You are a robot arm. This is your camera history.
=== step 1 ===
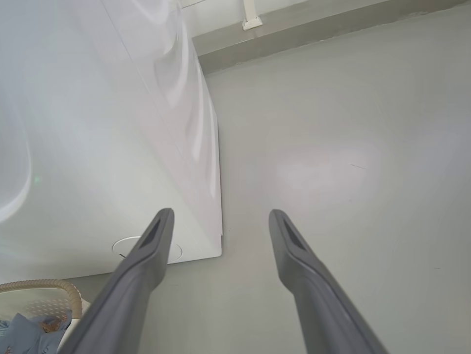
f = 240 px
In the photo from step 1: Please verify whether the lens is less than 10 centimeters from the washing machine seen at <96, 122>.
no
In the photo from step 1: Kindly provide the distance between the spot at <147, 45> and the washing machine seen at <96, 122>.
It comes to 11.1 centimeters.
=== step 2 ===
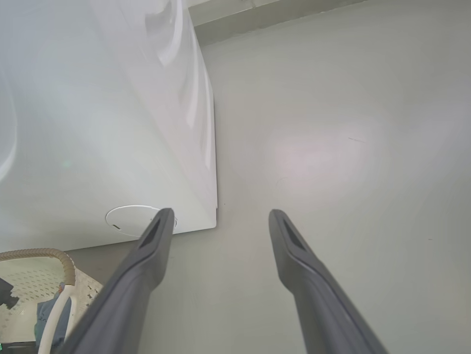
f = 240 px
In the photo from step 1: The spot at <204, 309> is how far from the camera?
About 36.6 centimeters.
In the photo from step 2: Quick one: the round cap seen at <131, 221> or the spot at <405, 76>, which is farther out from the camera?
The spot at <405, 76> is more distant.
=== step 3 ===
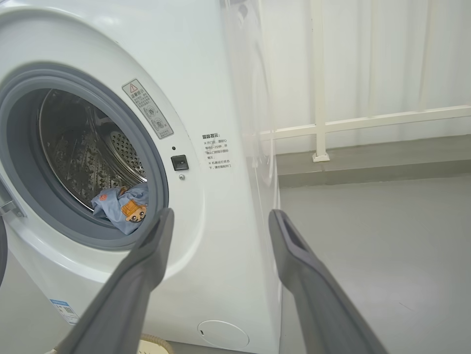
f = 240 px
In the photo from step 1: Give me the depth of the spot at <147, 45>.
24.3 centimeters, roughly.
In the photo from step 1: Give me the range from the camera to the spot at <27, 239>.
Around 31.5 centimeters.
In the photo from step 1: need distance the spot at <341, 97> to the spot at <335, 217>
That's roughly 34.9 centimeters.
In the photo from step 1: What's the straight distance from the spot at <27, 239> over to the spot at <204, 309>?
I get 28.2 centimeters.
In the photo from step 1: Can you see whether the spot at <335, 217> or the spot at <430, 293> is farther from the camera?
I'd go with the spot at <335, 217>.
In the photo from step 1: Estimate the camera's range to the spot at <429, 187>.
Somewhere near 41.7 centimeters.
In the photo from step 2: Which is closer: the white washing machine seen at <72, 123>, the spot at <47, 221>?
the white washing machine seen at <72, 123>
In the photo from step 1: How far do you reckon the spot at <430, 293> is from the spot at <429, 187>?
18.2 centimeters
